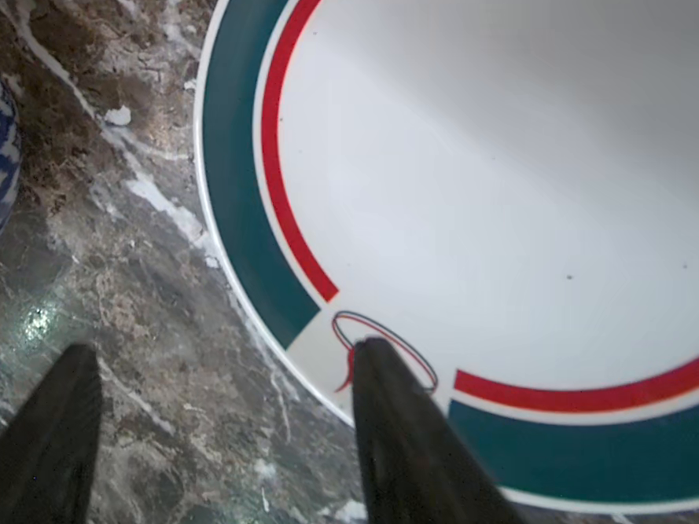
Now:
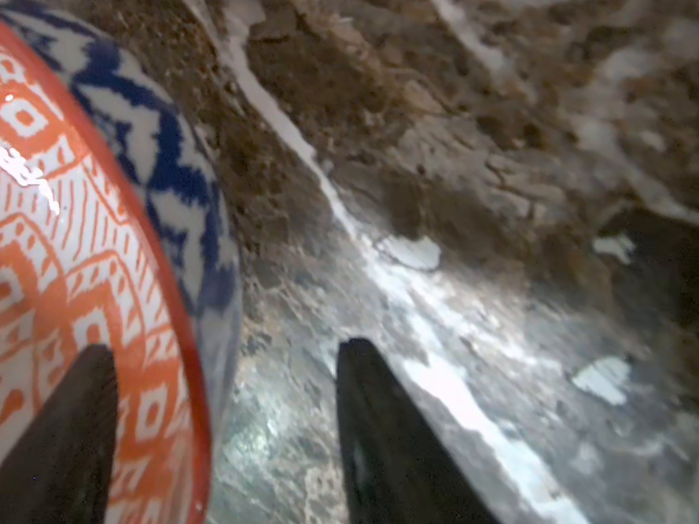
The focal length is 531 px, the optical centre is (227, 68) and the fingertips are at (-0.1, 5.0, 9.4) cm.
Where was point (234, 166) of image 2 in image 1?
[33, 94]
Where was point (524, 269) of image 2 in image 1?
[163, 108]
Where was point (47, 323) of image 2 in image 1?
out of view
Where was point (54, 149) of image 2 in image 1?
out of view
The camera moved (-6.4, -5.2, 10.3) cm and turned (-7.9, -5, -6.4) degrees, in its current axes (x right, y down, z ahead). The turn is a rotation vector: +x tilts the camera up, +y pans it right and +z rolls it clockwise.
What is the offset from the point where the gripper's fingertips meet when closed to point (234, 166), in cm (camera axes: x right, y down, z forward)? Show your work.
Same point in image 1: (33, 94)
Lens distortion: small
Corrected for the turn = (33, 94) rotated by (7.9, 5, 6.4) degrees = (86, 2)
Shift in y = 2 - 166 = -164 px
Pixels from centre = 2 - 68 = -66 px
Depth = (focal length * move down - pixels from centre * move ahead) / shift = (531 * (-5.2) - (-66) * 10.3) / (-164) = (-2761.2 - (-679.8)) / (-164) = -2081.4 / (-164) = 12.7 cm
Right of the camera = (x - centre x) * depth / focal length = (234 - 227) * 12.7 / 531 = 0.2 cm
Down from the camera = (y - centre y) * depth / focal length = (166 - 68) * 12.7 / 531 = 2.3 cm
From the fingertips = (right, down, depth) - fingertips = (0.2, 2.3, 12.7) - (-0.1, 5.0, 9.4) = (0.3, -2.7, 3.3) cm
Between the fingers? no
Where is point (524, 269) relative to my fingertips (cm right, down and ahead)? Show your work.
Same point in image 1: (163, 108)
Lens distortion: small
Corrected for the turn = (163, 108) rotated by (7.9, 5, 6.4) degrees = (210, 30)
Shift in x = 210 - 524 = -314 px
Pixels from centre = 210 - 227 = -17 px
Depth = (focal length * move right - pixels from centre * move ahead) / shift = (531 * (-6.4) - (-17) * 10.3) / (-314) = (-3398.4 - (-175.1)) / (-314) = -3223.3 / (-314) = 10.3 cm
Right of the camera ~ 5.8 cm
Down from the camera ~ 3.6 cm
From the fingertips = (right, down, depth) - fingertips = (5.8, 3.6, 10.3) - (-0.1, 5.0, 9.4) = (5.9, -1.4, 0.9) cm
Between the fingers? no
